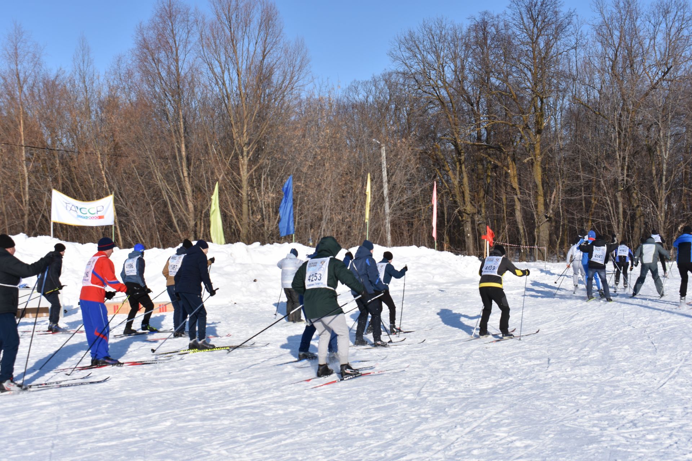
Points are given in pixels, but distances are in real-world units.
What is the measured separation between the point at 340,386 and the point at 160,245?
2801cm

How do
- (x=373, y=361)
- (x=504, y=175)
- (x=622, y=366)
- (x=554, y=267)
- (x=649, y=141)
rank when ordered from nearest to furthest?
(x=622, y=366) → (x=373, y=361) → (x=554, y=267) → (x=649, y=141) → (x=504, y=175)

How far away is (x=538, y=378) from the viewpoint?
723 centimetres

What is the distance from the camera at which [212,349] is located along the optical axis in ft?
33.6

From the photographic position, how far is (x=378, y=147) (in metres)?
38.0

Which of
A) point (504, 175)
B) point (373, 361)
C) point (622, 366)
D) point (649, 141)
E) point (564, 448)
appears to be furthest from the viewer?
point (504, 175)

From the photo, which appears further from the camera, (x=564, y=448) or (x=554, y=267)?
(x=554, y=267)

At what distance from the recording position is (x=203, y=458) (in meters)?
4.74

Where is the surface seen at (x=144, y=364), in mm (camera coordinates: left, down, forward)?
(3190, 2122, 9094)

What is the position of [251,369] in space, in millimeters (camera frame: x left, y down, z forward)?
(1426, 2101, 8680)

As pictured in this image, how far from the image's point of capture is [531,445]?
471 centimetres

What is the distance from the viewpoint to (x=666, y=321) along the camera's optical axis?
1103 cm

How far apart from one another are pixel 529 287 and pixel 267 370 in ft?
42.5

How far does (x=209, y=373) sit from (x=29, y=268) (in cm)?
287

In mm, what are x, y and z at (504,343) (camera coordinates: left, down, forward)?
(-2750, 1972, 9984)

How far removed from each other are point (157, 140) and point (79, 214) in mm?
12160

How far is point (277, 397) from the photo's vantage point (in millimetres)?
6875

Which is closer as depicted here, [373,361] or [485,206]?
[373,361]

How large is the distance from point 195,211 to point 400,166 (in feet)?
43.4

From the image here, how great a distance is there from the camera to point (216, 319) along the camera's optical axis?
14953mm

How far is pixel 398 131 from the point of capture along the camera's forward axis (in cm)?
4212

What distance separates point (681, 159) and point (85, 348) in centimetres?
3693
